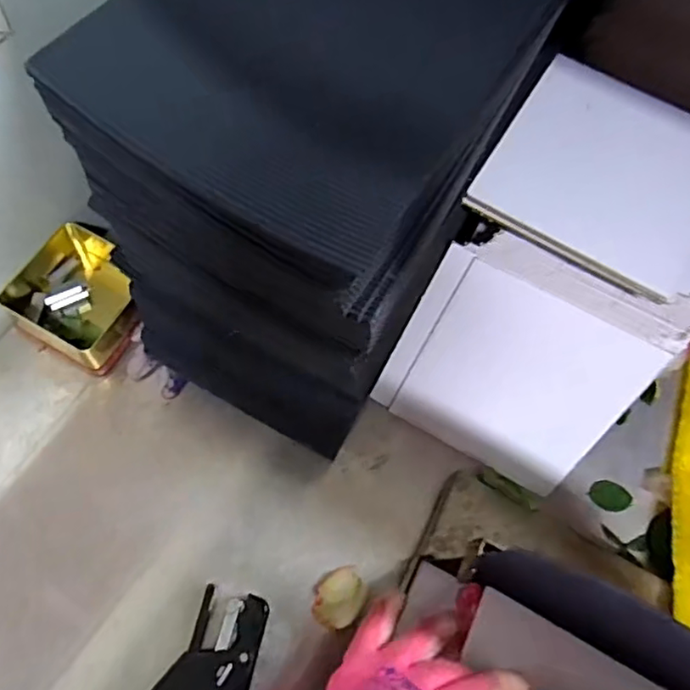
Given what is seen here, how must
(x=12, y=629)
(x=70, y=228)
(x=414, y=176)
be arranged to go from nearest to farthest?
(x=414, y=176) < (x=12, y=629) < (x=70, y=228)

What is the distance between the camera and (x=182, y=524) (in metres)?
0.522

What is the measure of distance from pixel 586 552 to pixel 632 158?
327mm

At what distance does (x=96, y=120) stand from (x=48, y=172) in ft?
0.757

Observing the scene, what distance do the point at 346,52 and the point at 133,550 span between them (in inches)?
16.73

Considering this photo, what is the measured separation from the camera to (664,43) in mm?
577

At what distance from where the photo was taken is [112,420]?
539 mm

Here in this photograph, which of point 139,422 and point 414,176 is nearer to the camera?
point 414,176

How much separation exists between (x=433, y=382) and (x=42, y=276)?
397 mm

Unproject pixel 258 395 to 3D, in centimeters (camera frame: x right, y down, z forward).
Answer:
(-7.6, 4.2, 51.4)

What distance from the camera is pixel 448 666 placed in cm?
40.5

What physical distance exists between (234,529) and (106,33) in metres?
0.399

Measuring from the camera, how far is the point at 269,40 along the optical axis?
330 millimetres

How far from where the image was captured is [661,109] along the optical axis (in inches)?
19.64

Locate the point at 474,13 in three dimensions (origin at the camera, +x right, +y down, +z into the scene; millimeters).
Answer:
(75, -193, 340)

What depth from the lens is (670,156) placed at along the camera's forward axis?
492 millimetres

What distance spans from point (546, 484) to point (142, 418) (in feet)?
1.214

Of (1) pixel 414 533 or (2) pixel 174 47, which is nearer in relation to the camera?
(2) pixel 174 47

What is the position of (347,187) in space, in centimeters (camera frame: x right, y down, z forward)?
(0.1, -8.2, 30.5)

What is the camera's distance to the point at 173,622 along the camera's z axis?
0.495 m

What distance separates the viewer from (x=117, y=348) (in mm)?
556

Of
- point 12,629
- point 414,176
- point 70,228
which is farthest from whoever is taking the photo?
point 70,228
